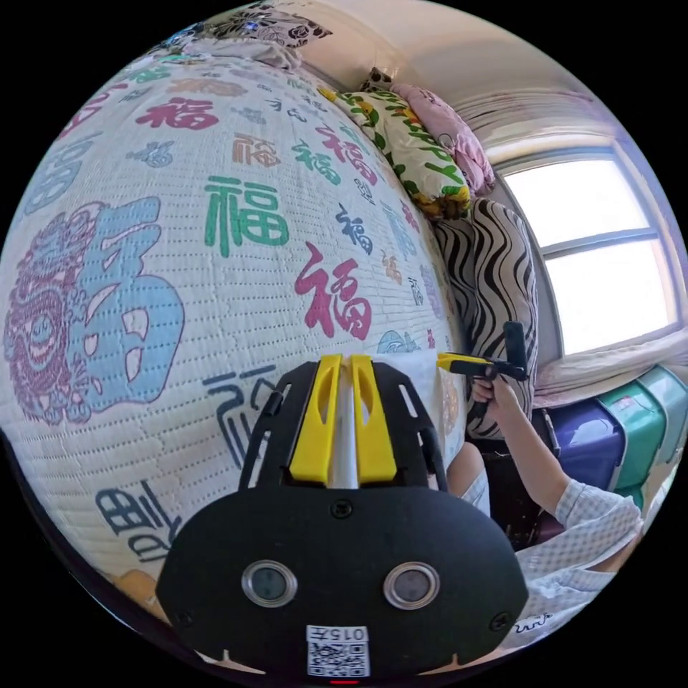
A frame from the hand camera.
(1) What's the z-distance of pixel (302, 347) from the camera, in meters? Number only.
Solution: 0.177
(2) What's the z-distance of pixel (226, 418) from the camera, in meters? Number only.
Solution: 0.120
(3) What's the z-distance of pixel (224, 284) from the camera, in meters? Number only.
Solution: 0.133
